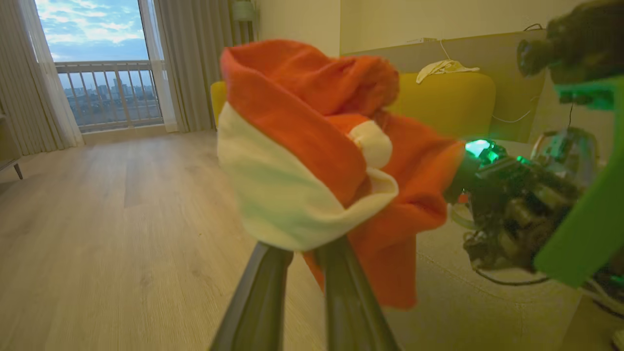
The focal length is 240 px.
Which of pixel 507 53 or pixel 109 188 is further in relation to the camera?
pixel 109 188

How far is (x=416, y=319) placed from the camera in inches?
16.14

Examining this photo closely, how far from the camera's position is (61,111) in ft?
8.082

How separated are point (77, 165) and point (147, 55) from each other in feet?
5.500

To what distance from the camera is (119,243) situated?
3.250 ft

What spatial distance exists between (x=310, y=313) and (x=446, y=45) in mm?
1649

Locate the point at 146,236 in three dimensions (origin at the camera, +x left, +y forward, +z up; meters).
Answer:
(0.719, 1.040, -0.302)

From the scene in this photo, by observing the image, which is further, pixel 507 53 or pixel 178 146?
pixel 178 146

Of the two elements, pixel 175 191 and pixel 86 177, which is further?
pixel 86 177

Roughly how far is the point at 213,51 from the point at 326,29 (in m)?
1.720

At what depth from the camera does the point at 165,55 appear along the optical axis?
9.522 feet

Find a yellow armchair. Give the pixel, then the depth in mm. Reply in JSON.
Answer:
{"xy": [448, 97], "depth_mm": 1281}

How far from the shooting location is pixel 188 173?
5.772 feet

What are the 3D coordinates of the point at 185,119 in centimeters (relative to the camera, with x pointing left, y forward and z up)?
(169.9, 323.7, 66.4)

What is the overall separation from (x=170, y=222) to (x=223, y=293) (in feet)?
1.890

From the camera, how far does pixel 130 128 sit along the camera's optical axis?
9.849 feet

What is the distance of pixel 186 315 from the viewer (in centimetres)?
68.2

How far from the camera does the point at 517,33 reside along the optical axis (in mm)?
1169
